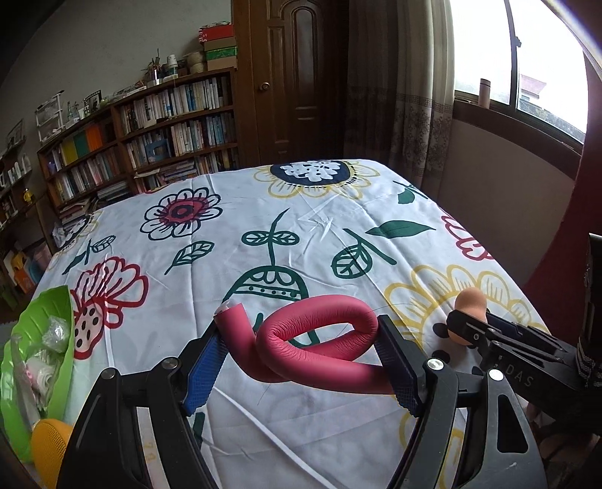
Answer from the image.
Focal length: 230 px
Less than 0.22 meters from the camera: is that where the spot at (239, 217) is? Answer in JSON.
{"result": false}
What depth does the camera see the spot at (253, 84) at? Report lengths in meters. Answer in JSON.
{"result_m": 1.248}
Could you work out the distance between the spot at (365, 116) and the spot at (239, 217)? Report lengths in meters. Answer in JSON.
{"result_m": 1.430}
What's the distance from my viewpoint to the spot at (311, 351)? Report lengths in meters. Answer in JSON.
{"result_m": 0.098}
What's the length of the vector from the spot at (311, 351) to the spot at (103, 254)? Report lengths in meters. Answer in JSON.
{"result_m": 0.360}
